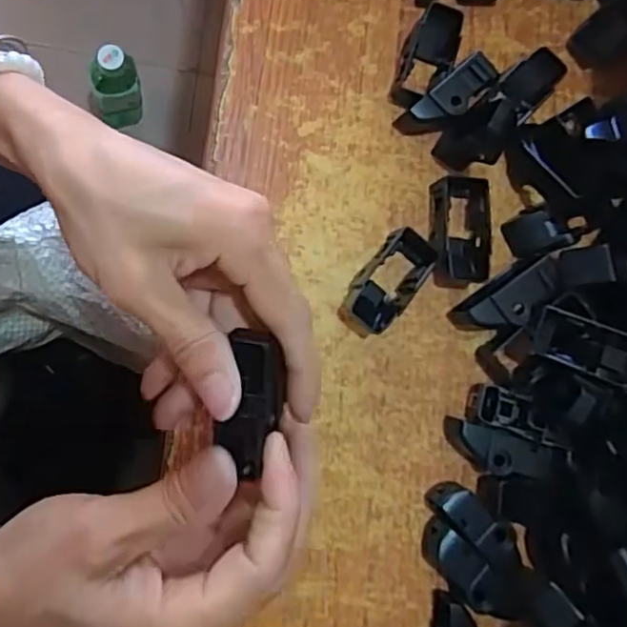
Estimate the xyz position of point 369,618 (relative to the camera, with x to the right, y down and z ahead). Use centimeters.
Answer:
(2.0, 12.7, 32.9)

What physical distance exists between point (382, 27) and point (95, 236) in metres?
0.201

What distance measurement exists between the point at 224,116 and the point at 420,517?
0.206m

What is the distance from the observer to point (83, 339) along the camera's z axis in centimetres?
56.2

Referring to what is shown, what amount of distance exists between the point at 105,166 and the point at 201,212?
39 millimetres

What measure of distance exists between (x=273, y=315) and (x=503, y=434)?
14.2cm

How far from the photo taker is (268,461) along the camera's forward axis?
23.8cm

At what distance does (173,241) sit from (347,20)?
0.582ft

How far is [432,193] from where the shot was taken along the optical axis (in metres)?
0.331

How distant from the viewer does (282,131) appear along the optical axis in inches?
12.34

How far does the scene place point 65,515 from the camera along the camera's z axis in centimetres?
22.8

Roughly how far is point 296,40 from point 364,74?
3.9 cm

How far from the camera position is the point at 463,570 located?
1.058 ft

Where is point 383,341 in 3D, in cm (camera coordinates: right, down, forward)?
(3.1, 0.9, 33.0)

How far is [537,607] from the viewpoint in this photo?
1.063 feet

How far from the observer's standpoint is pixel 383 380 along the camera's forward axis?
330 millimetres

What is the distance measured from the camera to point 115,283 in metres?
0.213

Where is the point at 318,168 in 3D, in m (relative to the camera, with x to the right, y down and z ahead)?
(0.002, -0.074, 0.319)
